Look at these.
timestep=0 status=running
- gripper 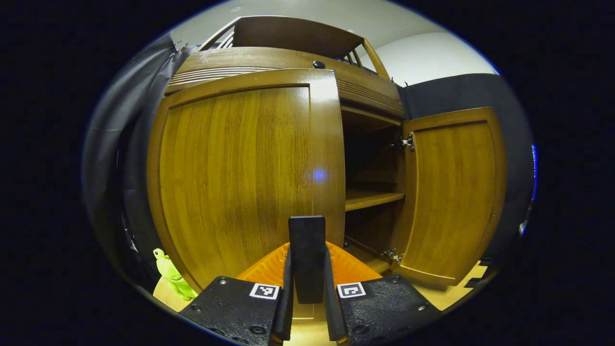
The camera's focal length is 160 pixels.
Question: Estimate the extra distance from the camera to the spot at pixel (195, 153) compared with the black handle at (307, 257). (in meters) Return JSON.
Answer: {"estimate_m": 0.023}

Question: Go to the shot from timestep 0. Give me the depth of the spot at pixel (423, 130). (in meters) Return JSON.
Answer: {"estimate_m": 0.278}

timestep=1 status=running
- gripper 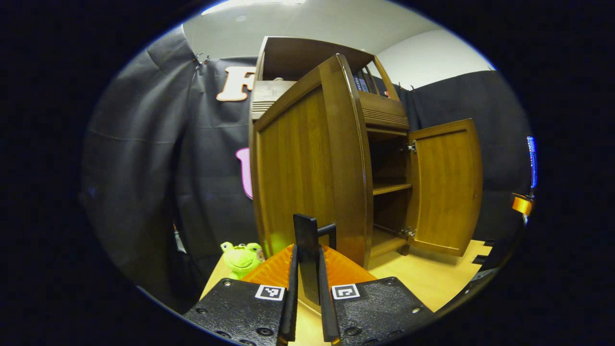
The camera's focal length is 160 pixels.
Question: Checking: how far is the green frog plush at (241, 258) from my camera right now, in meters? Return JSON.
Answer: {"estimate_m": 0.358}

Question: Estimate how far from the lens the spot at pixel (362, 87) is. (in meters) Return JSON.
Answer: {"estimate_m": 0.640}

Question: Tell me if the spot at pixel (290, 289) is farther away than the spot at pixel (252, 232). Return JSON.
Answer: {"estimate": false}

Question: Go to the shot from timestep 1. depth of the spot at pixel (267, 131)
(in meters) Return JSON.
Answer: {"estimate_m": 0.285}

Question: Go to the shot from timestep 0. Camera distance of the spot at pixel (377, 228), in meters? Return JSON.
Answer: {"estimate_m": 0.449}

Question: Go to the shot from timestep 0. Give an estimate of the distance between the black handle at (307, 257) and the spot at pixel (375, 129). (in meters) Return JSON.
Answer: {"estimate_m": 0.423}

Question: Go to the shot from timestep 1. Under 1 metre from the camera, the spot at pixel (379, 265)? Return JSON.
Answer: {"estimate": true}

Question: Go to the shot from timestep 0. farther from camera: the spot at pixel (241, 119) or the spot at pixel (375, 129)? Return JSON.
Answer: {"estimate": "spot at pixel (375, 129)"}

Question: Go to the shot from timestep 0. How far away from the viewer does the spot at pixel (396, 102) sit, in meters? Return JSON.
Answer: {"estimate_m": 0.307}

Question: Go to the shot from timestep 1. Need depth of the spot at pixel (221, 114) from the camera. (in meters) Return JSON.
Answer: {"estimate_m": 0.626}

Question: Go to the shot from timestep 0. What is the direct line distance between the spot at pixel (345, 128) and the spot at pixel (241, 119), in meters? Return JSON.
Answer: {"estimate_m": 0.328}

